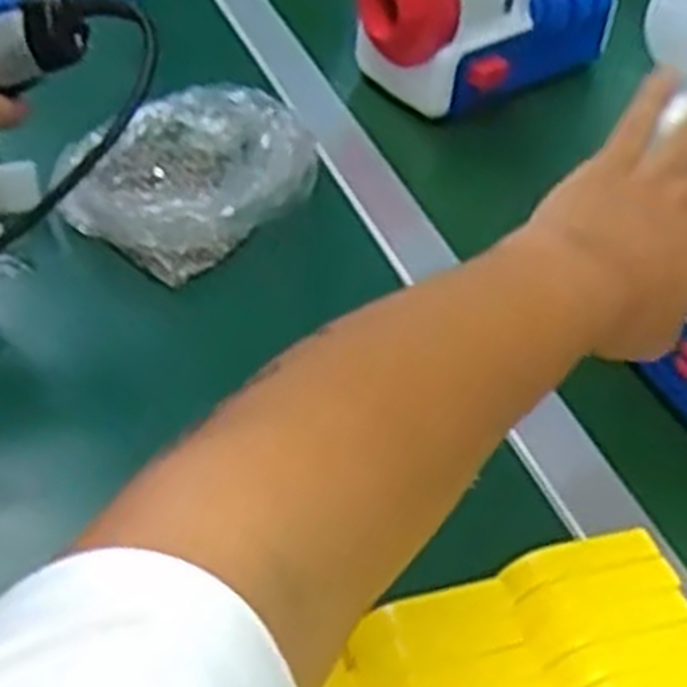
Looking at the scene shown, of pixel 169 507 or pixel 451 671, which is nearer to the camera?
pixel 169 507

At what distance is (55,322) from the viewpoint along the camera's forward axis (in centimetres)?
72.9

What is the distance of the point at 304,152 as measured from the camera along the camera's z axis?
725 millimetres

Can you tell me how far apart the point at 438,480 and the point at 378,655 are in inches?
5.08

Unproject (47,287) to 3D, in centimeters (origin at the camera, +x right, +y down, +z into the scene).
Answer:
(-18.5, -3.5, 71.3)

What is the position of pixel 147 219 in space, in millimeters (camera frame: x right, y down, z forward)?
(-112, -71, 658)

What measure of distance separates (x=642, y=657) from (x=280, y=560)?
21.3cm

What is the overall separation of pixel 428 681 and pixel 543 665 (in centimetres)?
4.7

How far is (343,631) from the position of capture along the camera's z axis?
1.112 ft

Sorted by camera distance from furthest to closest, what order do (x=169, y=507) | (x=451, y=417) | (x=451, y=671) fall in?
1. (x=451, y=671)
2. (x=451, y=417)
3. (x=169, y=507)

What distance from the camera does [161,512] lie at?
30.1cm

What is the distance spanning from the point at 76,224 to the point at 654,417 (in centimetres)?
37.3

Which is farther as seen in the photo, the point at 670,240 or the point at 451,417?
the point at 670,240

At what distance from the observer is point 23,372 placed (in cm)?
70.1

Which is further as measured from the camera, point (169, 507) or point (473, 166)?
point (473, 166)

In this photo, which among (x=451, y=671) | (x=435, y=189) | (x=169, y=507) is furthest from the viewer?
(x=435, y=189)

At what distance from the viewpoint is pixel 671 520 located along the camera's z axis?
2.333ft

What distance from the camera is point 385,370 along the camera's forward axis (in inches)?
13.59

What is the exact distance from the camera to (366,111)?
33.71 inches

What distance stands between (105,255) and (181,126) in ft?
0.357

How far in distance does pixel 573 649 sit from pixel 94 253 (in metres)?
0.405

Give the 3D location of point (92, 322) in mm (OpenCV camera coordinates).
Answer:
(-164, -14, 747)

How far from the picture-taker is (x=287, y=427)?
0.322m
